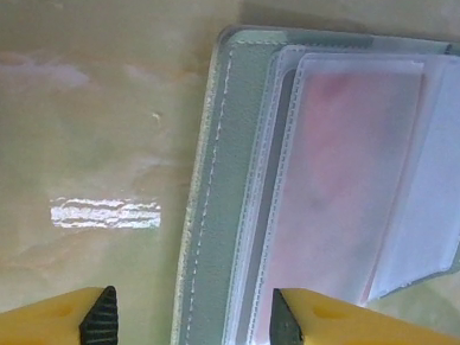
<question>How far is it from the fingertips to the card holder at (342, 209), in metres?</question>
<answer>0.071m</answer>
